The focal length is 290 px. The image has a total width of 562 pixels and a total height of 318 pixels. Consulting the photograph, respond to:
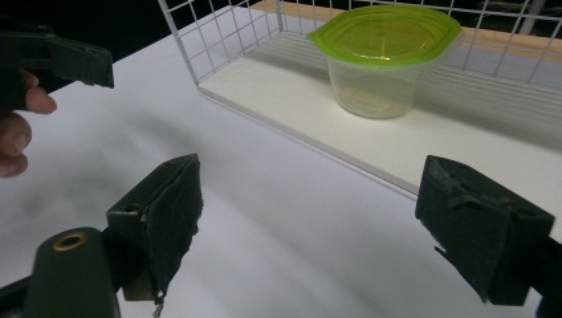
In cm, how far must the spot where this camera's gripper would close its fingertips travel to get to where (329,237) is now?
9.8

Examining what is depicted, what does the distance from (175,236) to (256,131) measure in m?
0.215

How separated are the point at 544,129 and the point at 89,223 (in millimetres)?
360

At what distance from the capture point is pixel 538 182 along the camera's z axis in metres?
0.181

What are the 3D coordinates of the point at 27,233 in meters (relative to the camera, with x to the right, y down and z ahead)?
(-0.212, 0.062, 0.239)

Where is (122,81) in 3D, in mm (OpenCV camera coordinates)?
(-223, -111, 406)

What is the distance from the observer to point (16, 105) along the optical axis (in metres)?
0.184

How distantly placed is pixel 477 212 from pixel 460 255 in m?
0.013

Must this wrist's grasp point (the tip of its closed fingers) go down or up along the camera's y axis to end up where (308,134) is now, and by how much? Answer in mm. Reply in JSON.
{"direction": "up", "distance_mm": 30}

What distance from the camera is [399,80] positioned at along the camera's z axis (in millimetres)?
210

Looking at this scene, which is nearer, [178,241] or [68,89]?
[178,241]

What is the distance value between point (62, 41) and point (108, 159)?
14.2 centimetres

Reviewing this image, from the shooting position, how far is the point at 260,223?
0.697 feet

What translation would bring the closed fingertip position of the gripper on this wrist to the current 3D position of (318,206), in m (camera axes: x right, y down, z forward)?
(0.020, 0.026, 0.102)

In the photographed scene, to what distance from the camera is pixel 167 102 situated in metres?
0.349

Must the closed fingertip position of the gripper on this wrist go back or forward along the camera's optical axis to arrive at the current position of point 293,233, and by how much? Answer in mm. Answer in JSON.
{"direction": "forward", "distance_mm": 90}

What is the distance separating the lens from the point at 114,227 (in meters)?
0.063

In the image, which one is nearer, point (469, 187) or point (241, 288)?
point (469, 187)

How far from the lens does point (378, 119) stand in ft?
0.808

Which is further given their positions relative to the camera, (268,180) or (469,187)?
(268,180)

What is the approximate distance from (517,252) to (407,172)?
0.146 meters

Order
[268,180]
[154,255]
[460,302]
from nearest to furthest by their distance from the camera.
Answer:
1. [154,255]
2. [460,302]
3. [268,180]

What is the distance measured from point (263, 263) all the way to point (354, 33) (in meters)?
0.195

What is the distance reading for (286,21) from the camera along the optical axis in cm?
43.5

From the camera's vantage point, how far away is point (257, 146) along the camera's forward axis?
0.270 metres

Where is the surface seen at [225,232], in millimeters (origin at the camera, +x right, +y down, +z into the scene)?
(-39, 53, 211)

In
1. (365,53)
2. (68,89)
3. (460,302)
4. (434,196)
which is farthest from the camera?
(68,89)
